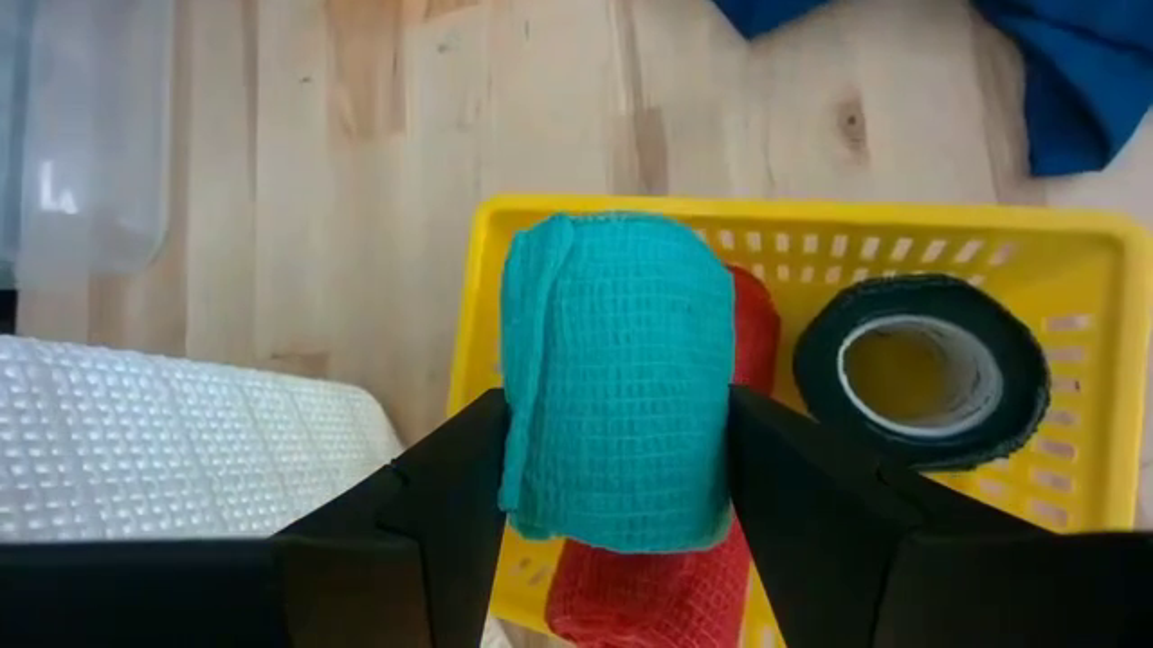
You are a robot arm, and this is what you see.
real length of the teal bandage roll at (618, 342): 0.059 m
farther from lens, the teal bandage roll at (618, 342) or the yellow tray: The yellow tray
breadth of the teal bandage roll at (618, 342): 0.040 m
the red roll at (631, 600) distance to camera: 0.117 m
